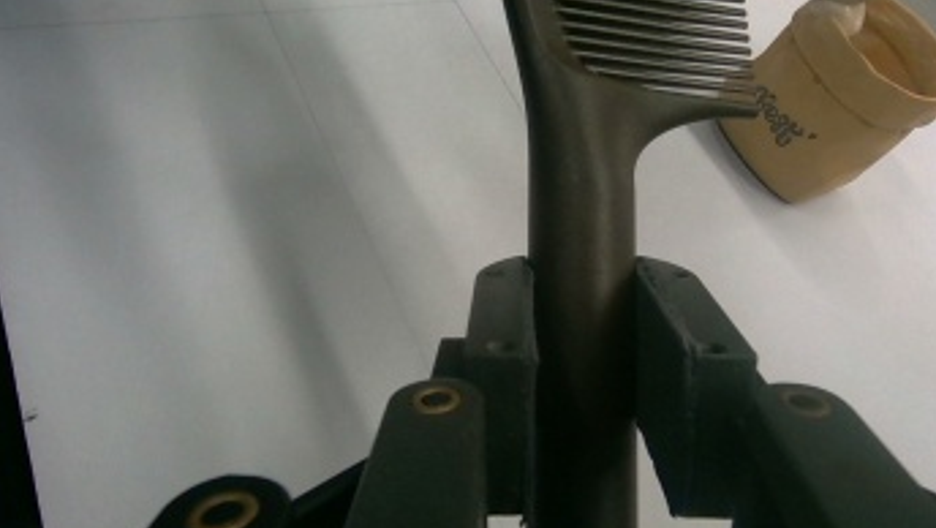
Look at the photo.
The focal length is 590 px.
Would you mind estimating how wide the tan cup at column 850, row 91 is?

roughly 7 cm

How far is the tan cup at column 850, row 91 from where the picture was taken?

About 25 cm.

